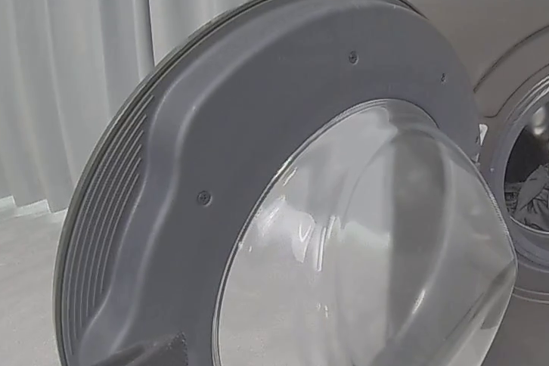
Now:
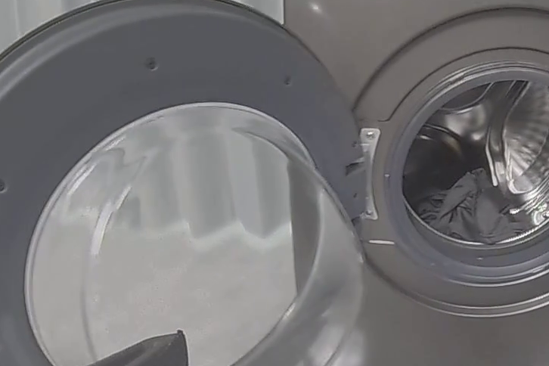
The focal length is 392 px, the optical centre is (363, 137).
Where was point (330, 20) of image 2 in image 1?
[448, 18]
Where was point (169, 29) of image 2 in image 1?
[370, 20]
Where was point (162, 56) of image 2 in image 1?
[363, 49]
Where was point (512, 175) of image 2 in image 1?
out of view
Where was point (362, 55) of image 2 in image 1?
[478, 53]
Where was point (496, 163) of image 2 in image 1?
out of view
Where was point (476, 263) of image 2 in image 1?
out of view
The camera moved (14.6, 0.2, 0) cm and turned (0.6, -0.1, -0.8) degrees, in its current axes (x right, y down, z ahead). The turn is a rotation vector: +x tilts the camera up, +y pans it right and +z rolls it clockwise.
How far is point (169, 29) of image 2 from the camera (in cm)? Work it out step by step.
Match in image 1: (370, 20)
Lens distortion: too large to triangulate
Depth by eye ≈ 25.9 cm
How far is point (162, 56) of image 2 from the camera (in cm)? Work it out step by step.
Match in image 1: (363, 49)
Lens distortion: too large to triangulate
Depth by eye ≈ 26.1 cm
